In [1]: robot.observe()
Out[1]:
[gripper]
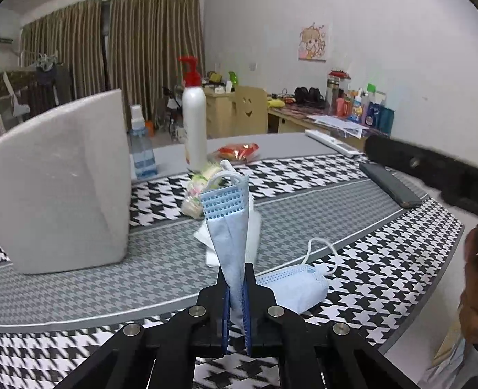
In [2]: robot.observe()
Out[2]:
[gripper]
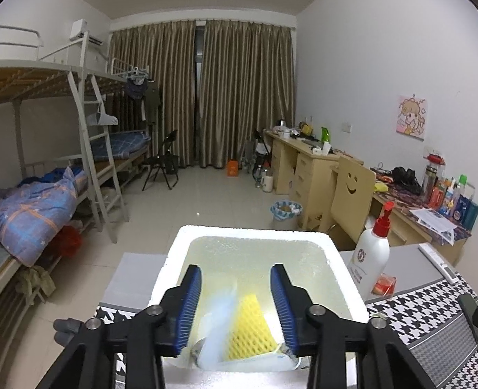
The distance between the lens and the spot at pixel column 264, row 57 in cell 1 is 181.7 cm.
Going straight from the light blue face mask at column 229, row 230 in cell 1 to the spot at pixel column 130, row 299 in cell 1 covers 14.1 cm.
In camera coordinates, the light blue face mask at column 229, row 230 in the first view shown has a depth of 9.0 cm.
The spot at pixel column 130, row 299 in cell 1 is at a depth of 15.9 cm.
